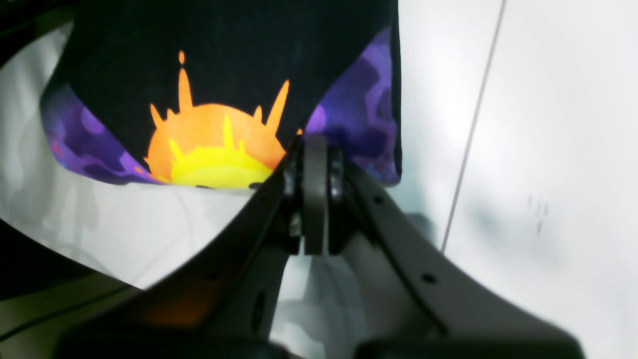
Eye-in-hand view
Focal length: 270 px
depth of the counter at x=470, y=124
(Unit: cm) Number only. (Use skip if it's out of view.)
13.0
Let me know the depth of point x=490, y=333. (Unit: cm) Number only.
4.4
